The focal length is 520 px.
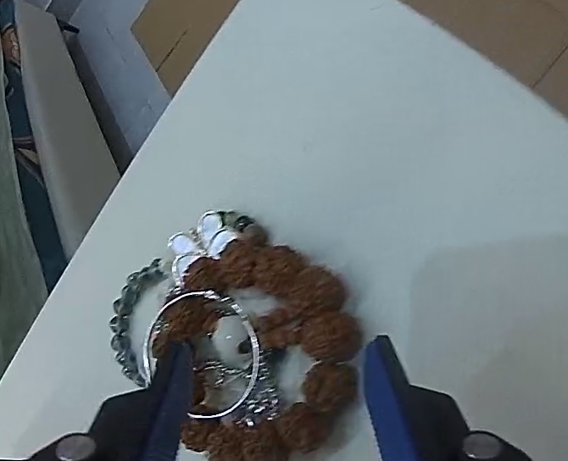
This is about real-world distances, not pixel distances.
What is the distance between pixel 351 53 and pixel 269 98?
4.6 centimetres

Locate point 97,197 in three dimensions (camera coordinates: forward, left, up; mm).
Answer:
(827, 308, 53)

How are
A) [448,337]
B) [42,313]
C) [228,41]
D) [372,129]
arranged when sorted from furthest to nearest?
[42,313]
[228,41]
[372,129]
[448,337]

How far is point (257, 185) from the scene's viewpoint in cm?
23.2

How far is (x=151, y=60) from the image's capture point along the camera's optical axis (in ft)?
3.82

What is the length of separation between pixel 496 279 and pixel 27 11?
1.55m

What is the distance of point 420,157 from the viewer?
0.591 feet

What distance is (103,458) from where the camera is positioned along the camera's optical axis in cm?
7.8

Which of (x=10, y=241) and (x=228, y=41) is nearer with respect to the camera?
(x=228, y=41)

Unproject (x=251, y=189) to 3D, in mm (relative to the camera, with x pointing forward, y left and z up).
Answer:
(233, 15, 18)

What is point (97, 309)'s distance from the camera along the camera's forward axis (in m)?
0.30

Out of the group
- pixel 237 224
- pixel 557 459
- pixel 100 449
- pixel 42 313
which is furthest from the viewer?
pixel 42 313

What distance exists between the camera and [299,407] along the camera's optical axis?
0.18 m

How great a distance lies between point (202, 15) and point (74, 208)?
1.832 ft

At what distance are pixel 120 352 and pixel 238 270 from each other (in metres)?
0.11

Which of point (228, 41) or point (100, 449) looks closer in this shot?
point (100, 449)

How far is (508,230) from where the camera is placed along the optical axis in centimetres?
15.5

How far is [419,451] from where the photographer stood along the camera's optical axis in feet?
0.26

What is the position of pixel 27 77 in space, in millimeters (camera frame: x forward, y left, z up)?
(998, 555, 329)

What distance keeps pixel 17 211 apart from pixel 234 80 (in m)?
0.54

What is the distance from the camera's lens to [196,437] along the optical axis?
0.20 meters

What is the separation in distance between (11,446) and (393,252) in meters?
0.35

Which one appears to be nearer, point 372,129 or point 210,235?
point 372,129
